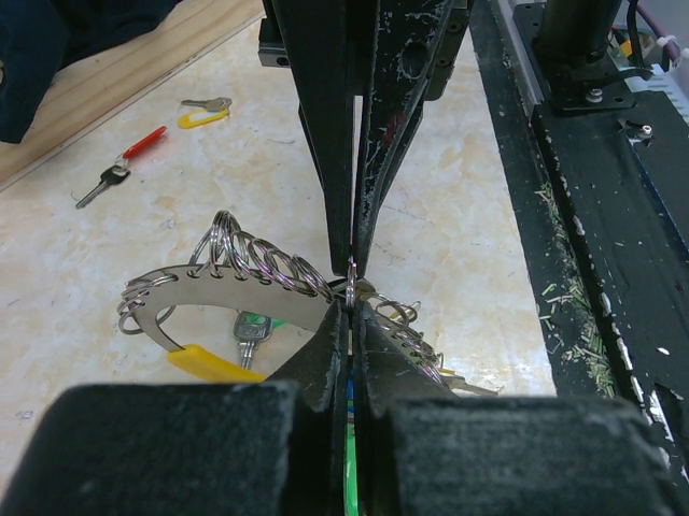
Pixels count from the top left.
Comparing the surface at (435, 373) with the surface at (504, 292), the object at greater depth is the surface at (504, 292).
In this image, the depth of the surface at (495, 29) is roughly 497 mm.
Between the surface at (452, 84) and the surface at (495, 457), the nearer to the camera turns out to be the surface at (495, 457).
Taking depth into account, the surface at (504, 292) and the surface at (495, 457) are 260 mm apart.
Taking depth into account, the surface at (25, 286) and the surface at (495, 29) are 542 mm apart.
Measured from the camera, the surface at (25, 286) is 304 mm away.
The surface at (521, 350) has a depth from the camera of 250 mm.
